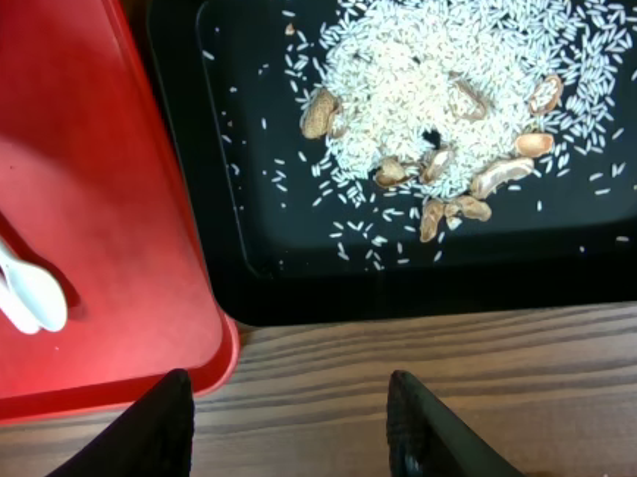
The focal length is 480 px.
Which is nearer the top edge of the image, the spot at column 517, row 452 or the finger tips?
the finger tips

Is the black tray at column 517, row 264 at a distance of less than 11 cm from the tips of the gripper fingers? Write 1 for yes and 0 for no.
0

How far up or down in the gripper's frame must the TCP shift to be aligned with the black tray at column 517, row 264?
down by 6.4 cm

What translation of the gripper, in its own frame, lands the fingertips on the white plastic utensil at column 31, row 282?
left by 17.3 cm / down by 9.9 cm / forward by 19.6 cm

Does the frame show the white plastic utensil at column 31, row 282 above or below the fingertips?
above

